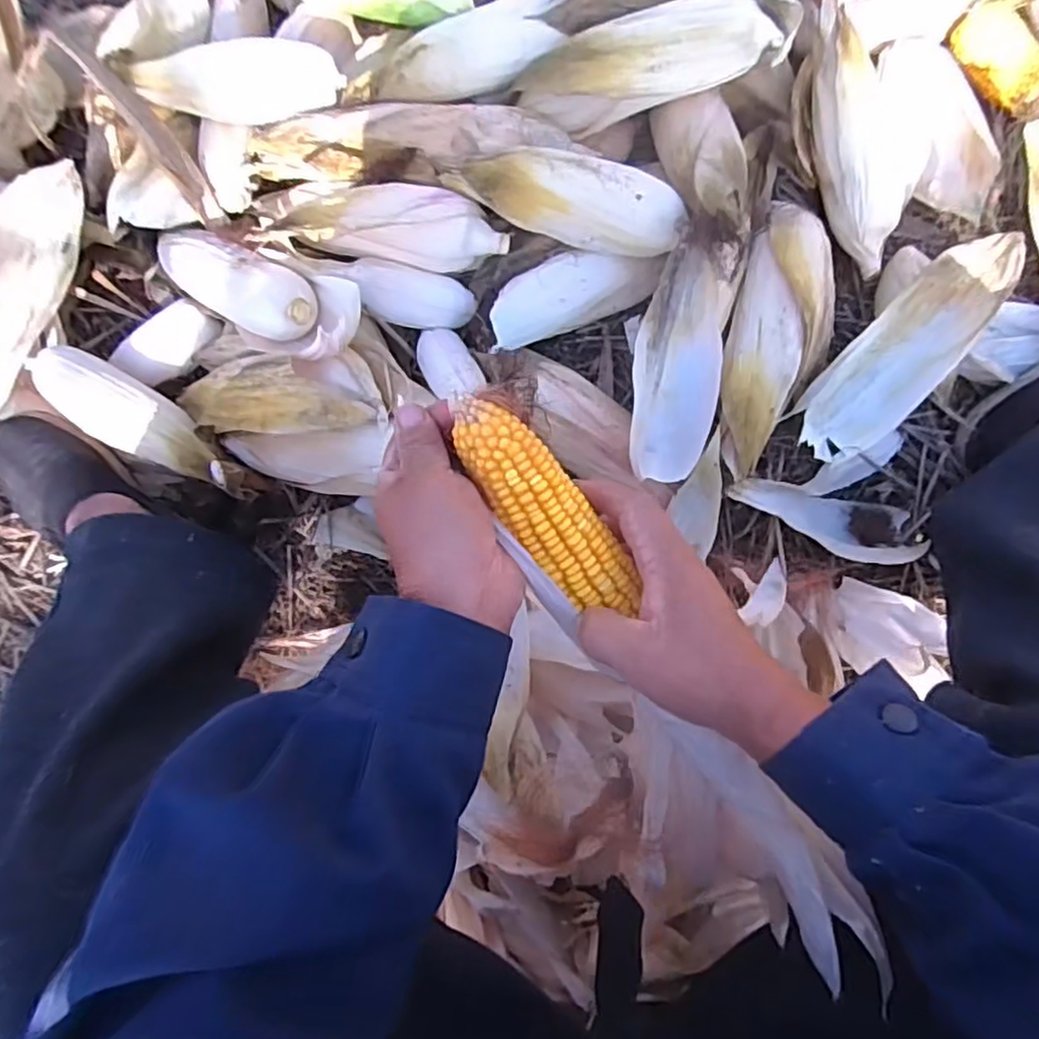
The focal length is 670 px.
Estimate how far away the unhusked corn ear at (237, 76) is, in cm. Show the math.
Endpoints: (138, 94), (336, 65)
Actual size: about 16.7 cm
Apparent size = sqrt((336 - 138)^2 + (94 - 65)^2) = 200 px
Depth = focal length * actual size / apparent size = 670 * 16.7 / 200 = 55.9 cm
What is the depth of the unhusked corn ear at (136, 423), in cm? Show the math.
Endpoints: (27, 363), (221, 476)
Actual size: about 19.2 cm
Apparent size = sqrt((221 - 27)^2 + (476 - 363)^2) = 225 px
Depth = focal length * actual size / apparent size = 670 * 19.2 / 225 = 57.2 cm
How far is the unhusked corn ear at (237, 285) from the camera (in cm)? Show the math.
Endpoints: (157, 247), (317, 320)
Actual size: about 14.8 cm
Apparent size = sqrt((317 - 157)^2 + (320 - 247)^2) = 176 px
Depth = focal length * actual size / apparent size = 670 * 14.8 / 176 = 56.3 cm
